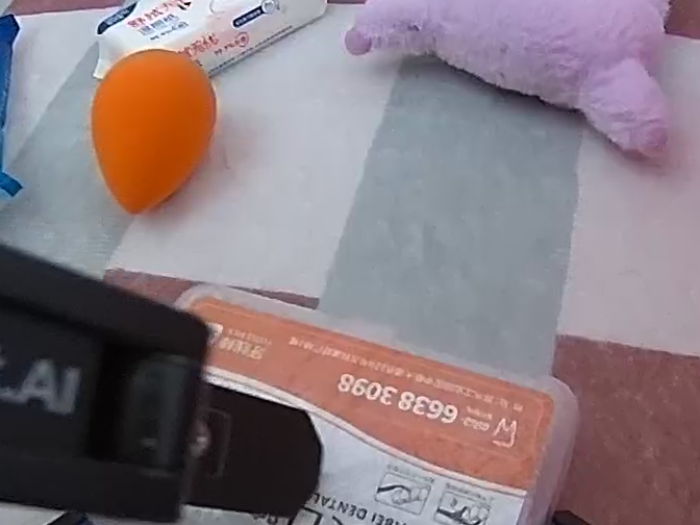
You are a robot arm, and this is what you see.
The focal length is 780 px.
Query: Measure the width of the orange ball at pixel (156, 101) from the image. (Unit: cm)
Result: 3.9 cm
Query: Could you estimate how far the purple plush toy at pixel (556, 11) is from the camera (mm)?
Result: 207 mm
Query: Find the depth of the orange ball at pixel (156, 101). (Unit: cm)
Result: 21.8 cm
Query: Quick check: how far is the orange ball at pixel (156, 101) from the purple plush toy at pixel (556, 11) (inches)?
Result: 4.8 in
